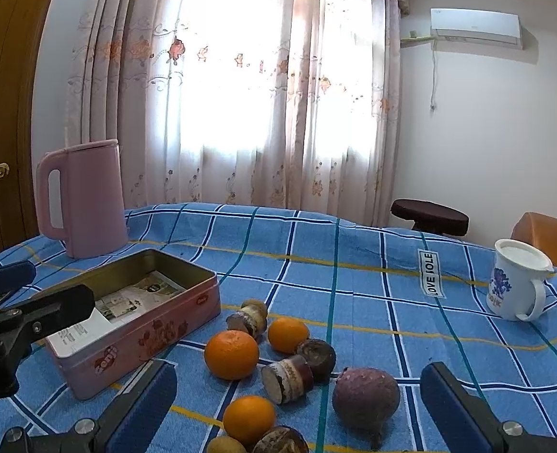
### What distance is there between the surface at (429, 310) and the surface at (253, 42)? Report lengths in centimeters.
A straight line from the surface at (429, 310) to the surface at (253, 42) would be 144.3 centimeters long.

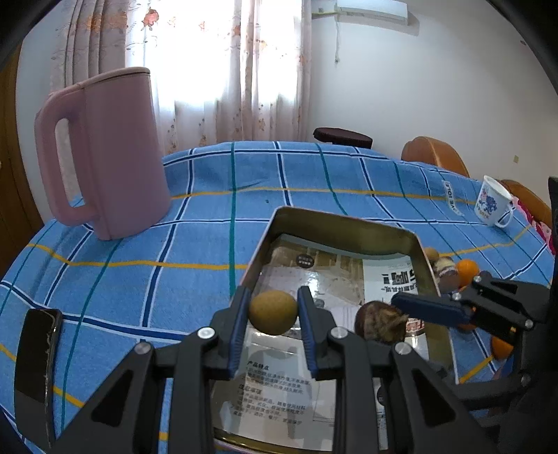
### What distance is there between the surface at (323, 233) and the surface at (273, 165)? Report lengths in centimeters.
A straight line from the surface at (323, 233) to the surface at (273, 165) would be 17.4 centimeters long.

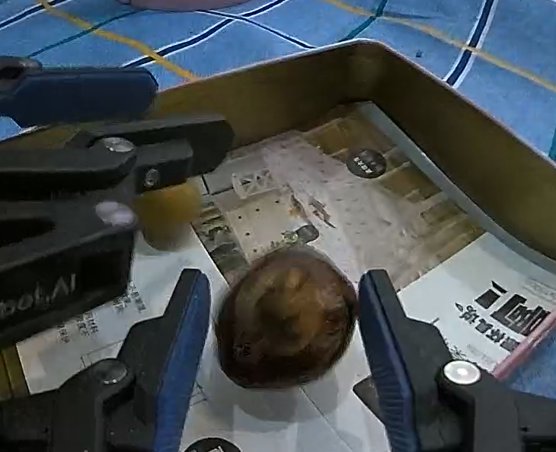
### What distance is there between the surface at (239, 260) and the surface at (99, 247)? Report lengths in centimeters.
A straight line from the surface at (239, 260) to the surface at (99, 247) would be 10.5 centimeters long.

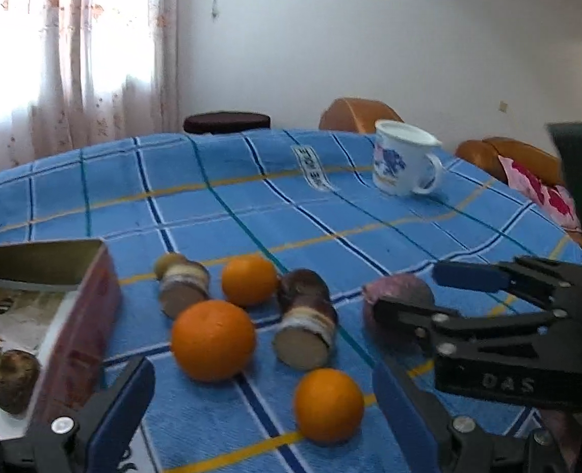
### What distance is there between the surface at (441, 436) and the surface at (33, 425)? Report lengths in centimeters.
A straight line from the surface at (441, 436) to the surface at (33, 425) would be 14.3 centimeters long.

